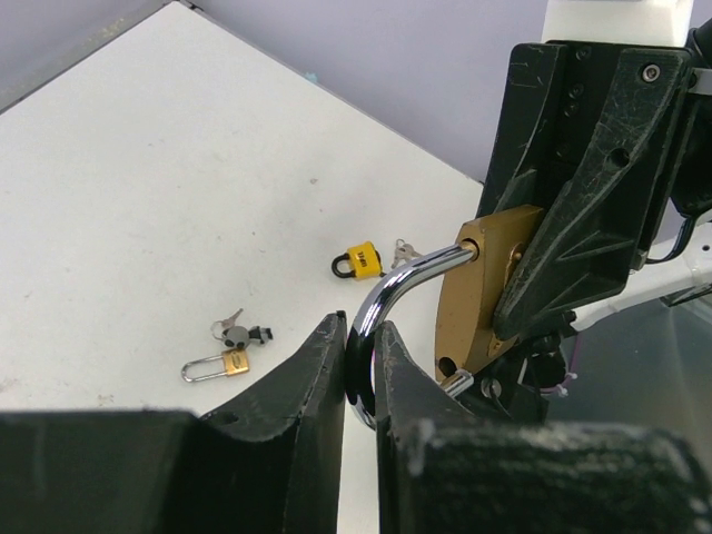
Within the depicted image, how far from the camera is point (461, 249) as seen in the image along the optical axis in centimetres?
16.3

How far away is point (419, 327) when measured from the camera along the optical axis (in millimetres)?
667

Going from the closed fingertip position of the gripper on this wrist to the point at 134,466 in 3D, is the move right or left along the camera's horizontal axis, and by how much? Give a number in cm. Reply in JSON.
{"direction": "left", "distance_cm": 1.6}

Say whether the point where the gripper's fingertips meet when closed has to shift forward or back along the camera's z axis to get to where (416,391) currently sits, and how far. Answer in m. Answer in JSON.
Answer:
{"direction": "back", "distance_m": 0.062}

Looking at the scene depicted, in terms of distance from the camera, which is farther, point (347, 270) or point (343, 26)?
point (343, 26)

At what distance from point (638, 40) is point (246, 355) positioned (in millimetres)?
510

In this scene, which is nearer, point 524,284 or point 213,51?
point 524,284

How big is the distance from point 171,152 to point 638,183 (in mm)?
644

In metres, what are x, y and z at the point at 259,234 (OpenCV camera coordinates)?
(-0.131, -0.045, 0.671)

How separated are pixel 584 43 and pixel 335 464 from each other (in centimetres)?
19.3

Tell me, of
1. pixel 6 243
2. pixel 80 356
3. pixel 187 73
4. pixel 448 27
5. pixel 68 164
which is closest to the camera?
pixel 80 356

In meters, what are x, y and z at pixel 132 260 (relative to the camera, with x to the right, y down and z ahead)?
(-0.276, -0.008, 0.608)

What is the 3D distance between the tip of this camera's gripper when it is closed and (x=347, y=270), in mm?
524

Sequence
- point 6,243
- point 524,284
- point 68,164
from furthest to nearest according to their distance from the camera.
point 68,164 > point 6,243 > point 524,284

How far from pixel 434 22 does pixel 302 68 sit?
27.3cm

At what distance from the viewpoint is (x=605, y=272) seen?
0.206 metres

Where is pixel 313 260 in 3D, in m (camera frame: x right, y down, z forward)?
(-0.058, -0.008, 0.673)

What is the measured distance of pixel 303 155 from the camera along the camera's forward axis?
2.475 feet

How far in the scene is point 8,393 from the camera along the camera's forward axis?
508 millimetres

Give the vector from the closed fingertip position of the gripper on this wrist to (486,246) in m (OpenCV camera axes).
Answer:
(0.044, -0.026, 0.016)

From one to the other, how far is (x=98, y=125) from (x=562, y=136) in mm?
670

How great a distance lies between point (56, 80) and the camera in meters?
0.701

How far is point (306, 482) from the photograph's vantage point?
0.061 metres

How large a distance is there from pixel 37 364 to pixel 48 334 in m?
0.034

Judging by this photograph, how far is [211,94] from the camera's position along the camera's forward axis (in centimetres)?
76.5

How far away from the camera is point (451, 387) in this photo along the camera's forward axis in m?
0.173

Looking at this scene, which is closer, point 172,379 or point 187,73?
point 172,379
